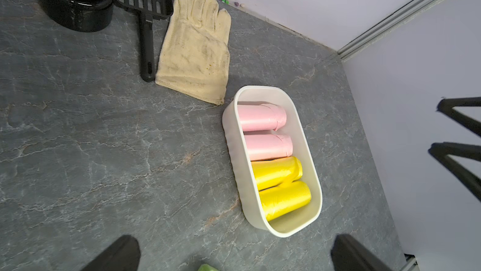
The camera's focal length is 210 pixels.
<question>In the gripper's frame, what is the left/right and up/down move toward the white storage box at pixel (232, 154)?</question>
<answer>0.3 centimetres right, 11.7 centimetres down</answer>
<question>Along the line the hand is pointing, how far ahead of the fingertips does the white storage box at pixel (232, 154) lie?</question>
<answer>24.9 centimetres</answer>
